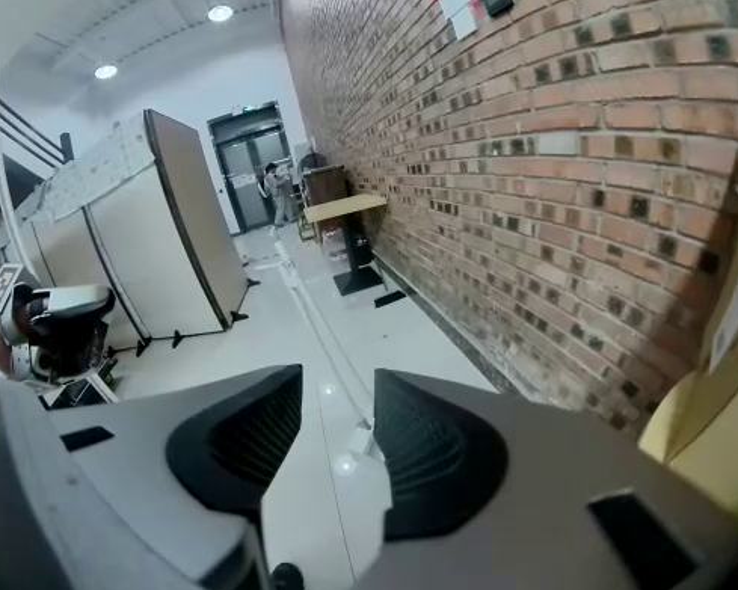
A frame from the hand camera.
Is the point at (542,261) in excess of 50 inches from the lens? nope
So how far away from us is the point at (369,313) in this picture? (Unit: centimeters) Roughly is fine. roughly 166 centimeters
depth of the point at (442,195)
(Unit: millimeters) roughly 945 millimeters
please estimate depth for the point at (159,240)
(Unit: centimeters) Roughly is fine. roughly 121 centimeters
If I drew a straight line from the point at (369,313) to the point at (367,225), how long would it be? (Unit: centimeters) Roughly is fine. roughly 104 centimeters
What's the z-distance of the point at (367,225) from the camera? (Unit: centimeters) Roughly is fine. roughly 226 centimeters
